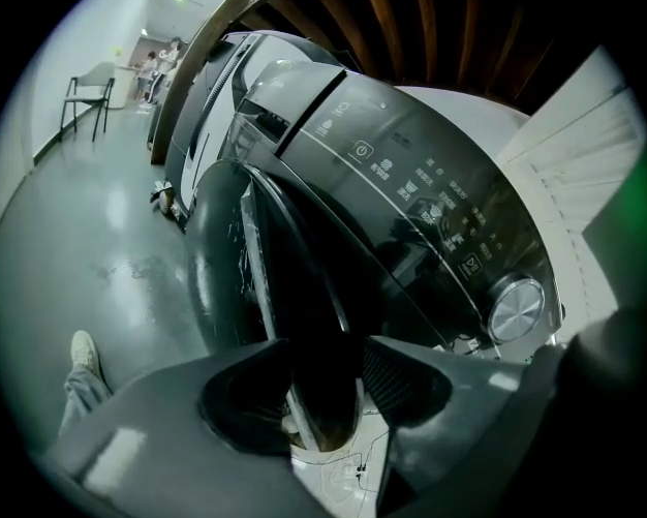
Input: Which one is closer up, the spot at (252, 126) or the washing machine at (435, 171)?
Output: washing machine at (435, 171)
Input: Estimate the distance between the camera and the spot at (442, 324). [m]
Output: 0.119
Input: What is the distance between the camera and the spot at (213, 138)? [m]
Output: 0.398
Input: Say the depth of the spot at (286, 184). [m]
Output: 0.167
Input: Roughly how much farther back than the spot at (450, 257) is the spot at (263, 128)? [m]
Output: 0.068
Input: The spot at (349, 200): less than 0.06 metres from camera?
Output: No.
